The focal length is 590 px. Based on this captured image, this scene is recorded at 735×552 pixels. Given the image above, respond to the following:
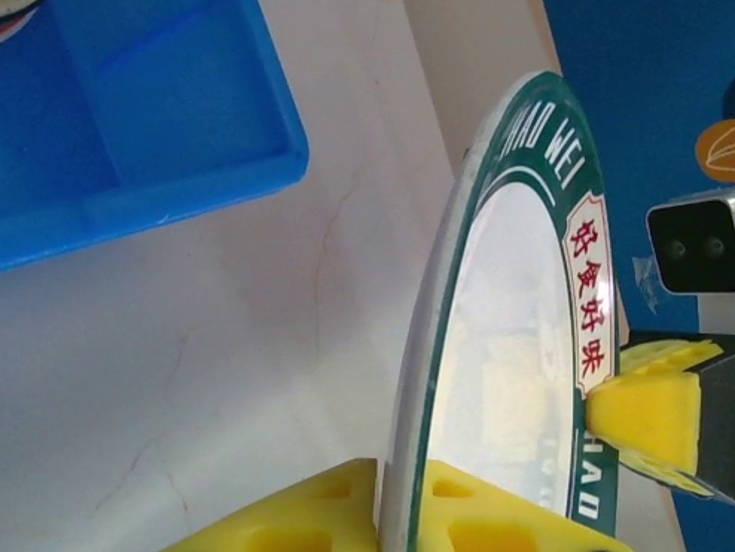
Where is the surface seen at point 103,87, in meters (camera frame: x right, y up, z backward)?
(-0.113, 0.081, -0.251)

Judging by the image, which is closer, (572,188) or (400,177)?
(572,188)

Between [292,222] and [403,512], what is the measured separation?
31.7 centimetres

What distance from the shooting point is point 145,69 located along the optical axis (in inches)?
9.43

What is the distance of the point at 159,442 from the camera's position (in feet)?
0.853

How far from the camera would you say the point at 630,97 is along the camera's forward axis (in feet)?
1.927

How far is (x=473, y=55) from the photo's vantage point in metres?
0.642

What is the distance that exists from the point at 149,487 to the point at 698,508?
644mm

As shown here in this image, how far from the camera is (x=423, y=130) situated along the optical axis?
582 millimetres

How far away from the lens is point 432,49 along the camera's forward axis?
0.659 meters

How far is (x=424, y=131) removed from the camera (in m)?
0.585

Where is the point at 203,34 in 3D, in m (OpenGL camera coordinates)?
(-0.063, 0.092, -0.224)

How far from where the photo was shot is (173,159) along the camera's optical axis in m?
0.245

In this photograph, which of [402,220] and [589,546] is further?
[402,220]

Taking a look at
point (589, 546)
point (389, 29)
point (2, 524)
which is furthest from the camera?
point (389, 29)

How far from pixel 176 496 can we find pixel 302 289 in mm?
145

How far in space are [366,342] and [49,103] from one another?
0.806ft

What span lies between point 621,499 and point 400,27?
0.602 meters

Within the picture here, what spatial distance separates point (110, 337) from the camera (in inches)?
9.86

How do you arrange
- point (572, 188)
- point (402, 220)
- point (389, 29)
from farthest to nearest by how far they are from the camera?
point (389, 29) > point (402, 220) > point (572, 188)

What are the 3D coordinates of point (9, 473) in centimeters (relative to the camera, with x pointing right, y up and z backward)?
(-12.6, -6.9, -20.7)

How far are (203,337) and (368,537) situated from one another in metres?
0.240

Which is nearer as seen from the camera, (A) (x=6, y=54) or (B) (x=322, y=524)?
(B) (x=322, y=524)
